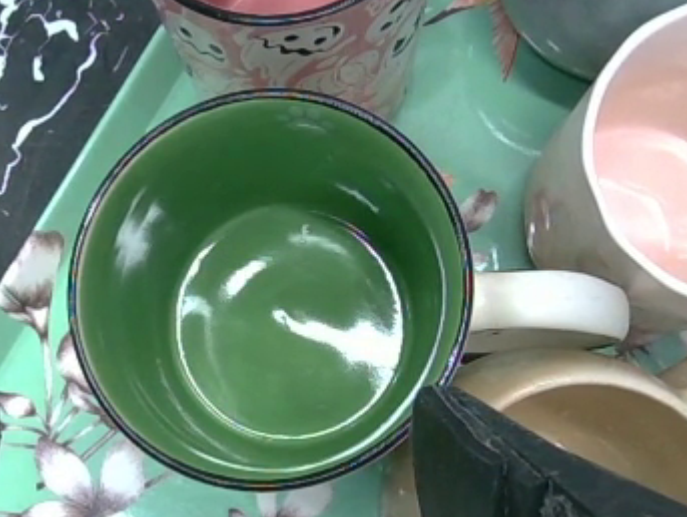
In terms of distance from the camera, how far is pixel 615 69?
22.7 cm

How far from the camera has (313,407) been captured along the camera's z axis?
28.7 centimetres

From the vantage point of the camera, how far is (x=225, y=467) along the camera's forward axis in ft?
0.65

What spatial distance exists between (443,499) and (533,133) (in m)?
0.21

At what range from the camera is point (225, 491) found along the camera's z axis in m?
0.29

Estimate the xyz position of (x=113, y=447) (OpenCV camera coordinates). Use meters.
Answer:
(-0.089, 0.073, 0.294)

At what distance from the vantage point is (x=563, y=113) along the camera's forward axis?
319mm

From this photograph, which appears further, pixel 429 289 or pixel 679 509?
pixel 429 289

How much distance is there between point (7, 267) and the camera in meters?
0.31

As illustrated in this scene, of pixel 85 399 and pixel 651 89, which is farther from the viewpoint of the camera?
pixel 85 399

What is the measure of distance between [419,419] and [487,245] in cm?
17.1

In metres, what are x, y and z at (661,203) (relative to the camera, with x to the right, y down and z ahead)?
(0.117, -0.020, 0.310)

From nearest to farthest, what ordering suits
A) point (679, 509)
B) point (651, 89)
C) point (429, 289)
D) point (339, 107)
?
point (679, 509) → point (339, 107) → point (429, 289) → point (651, 89)

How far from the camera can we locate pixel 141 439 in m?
0.19

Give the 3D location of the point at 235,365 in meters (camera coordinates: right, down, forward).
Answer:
(-0.040, 0.040, 0.289)

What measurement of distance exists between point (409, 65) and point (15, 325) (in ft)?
0.59

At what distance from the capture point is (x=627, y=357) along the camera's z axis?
11.94 inches

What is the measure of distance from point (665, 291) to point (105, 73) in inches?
9.08

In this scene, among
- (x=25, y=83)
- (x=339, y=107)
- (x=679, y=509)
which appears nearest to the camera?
(x=679, y=509)

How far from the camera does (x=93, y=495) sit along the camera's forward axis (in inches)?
11.44

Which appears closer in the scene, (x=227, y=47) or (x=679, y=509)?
(x=679, y=509)

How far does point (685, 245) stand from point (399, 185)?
0.14 meters

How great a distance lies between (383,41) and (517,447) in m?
0.15
